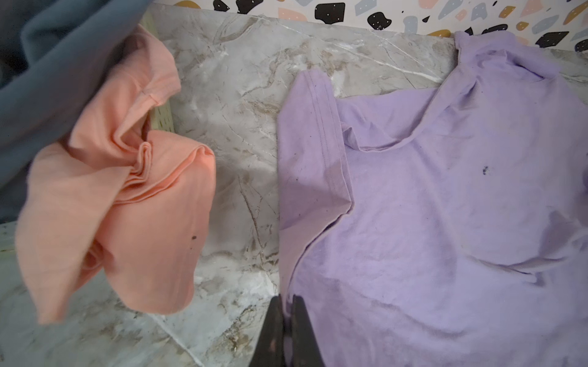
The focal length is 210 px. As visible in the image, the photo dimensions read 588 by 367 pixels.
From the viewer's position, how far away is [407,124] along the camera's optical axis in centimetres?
32.2

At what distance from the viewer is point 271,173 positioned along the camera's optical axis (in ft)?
0.877

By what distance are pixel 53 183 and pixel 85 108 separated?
0.194ft

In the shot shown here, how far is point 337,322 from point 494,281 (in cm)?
21.0

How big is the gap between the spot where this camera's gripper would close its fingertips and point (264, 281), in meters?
0.140

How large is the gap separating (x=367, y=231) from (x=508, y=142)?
0.983 feet

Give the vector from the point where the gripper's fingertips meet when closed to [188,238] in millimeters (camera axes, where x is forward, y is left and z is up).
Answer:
(60, 75, 20)

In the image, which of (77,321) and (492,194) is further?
(492,194)

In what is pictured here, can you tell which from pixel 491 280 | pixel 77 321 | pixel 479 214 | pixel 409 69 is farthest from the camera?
pixel 409 69

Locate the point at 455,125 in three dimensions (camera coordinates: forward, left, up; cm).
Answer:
(33.5, -26.8, 10.3)

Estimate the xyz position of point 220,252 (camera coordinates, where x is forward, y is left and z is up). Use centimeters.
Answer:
(23.0, 7.8, -6.2)

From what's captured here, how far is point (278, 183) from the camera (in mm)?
263

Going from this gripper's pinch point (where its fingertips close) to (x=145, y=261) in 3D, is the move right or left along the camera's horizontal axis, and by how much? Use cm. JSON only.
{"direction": "left", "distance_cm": 8.9}

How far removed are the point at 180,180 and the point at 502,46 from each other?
0.603m

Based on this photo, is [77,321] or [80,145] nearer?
[80,145]

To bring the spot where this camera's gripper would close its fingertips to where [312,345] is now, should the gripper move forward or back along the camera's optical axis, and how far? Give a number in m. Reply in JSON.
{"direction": "back", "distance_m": 0.029}

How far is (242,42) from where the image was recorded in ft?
1.098

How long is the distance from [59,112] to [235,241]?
0.544 ft

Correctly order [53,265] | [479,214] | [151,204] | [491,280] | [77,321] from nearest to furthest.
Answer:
1. [53,265]
2. [151,204]
3. [77,321]
4. [491,280]
5. [479,214]

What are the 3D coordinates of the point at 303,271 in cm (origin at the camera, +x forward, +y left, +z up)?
(23.4, -1.5, -8.3)

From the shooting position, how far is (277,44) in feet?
1.127

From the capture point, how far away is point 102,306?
201 mm

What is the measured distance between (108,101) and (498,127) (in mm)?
520

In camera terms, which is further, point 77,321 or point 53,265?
point 77,321

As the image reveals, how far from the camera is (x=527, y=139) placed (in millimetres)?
344

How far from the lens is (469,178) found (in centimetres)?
30.3

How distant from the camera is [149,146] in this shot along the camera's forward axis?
0.160 meters
